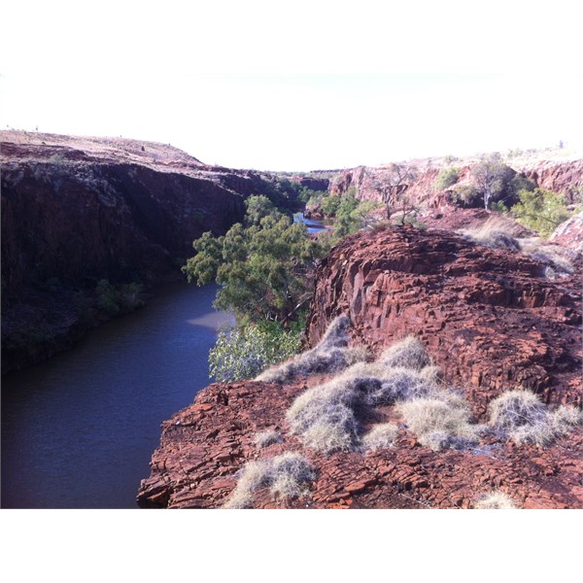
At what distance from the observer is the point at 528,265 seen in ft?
39.7

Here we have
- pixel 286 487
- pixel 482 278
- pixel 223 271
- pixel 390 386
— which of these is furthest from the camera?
pixel 223 271

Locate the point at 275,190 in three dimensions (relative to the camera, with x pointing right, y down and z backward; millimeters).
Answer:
(-2261, -14185, -68562)

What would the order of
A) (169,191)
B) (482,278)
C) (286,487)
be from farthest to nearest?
(169,191), (482,278), (286,487)

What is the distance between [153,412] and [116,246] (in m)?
20.7

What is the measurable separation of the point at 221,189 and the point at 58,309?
27.0m

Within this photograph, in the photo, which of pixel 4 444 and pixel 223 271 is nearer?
pixel 4 444

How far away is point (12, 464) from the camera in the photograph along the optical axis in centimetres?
1284

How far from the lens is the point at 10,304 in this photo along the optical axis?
74.4ft

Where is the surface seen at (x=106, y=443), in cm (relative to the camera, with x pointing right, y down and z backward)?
(-528, 434, -1388)

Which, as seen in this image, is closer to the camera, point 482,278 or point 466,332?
point 466,332

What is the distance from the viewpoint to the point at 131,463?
511 inches

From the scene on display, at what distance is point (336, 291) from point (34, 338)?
46.0ft

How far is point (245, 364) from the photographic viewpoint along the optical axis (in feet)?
49.6

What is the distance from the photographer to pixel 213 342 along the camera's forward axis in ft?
72.7

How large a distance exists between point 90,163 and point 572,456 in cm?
3662

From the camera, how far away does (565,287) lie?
11289mm

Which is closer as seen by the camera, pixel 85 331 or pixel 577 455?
pixel 577 455

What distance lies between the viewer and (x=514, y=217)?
30297mm

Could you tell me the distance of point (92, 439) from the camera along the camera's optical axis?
14062 millimetres

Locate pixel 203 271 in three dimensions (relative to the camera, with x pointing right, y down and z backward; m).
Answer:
(-3.81, -0.86, -21.06)

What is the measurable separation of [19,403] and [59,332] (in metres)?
6.16

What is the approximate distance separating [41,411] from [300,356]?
956cm
